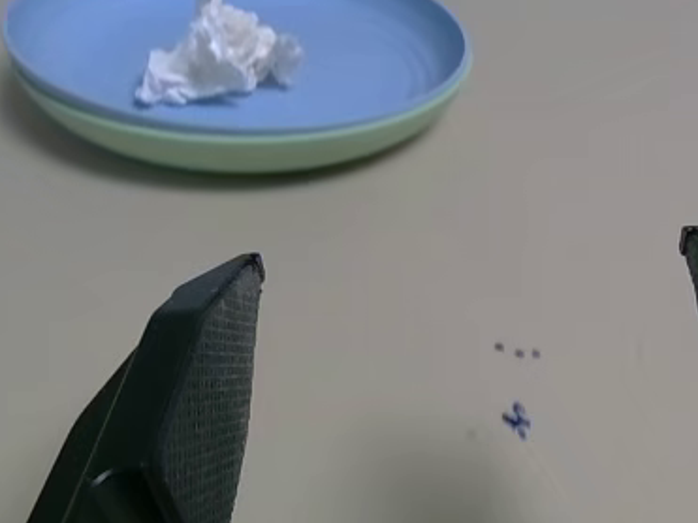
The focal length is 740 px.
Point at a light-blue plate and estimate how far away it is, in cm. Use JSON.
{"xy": [384, 47], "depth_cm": 37.9}
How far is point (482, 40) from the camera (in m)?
0.44
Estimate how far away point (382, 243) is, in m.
0.27
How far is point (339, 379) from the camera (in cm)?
21.6
